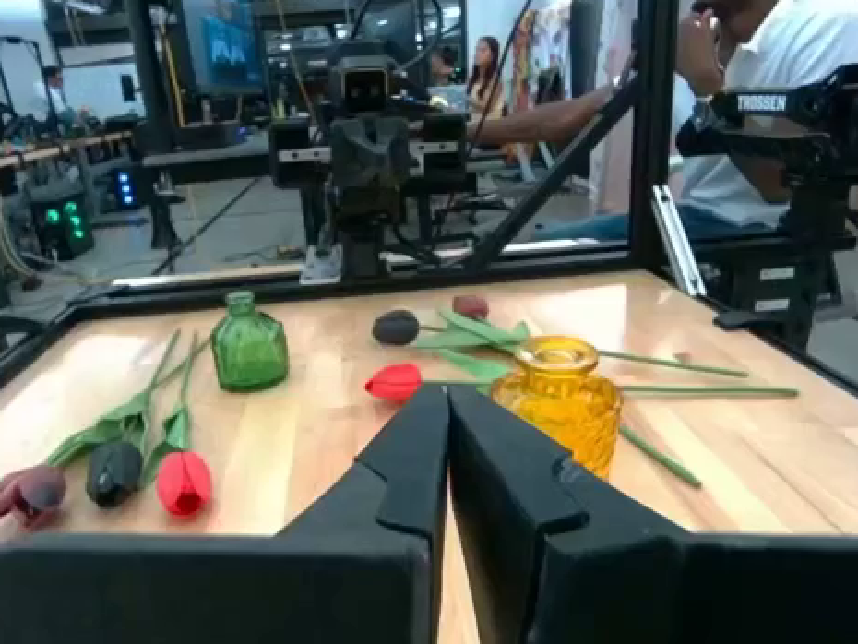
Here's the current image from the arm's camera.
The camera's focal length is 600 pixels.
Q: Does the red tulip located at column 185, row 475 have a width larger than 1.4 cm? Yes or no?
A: yes
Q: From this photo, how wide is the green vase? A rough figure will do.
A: 6 cm
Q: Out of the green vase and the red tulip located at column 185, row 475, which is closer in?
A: the red tulip
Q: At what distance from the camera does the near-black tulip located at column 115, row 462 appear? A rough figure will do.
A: 40 cm
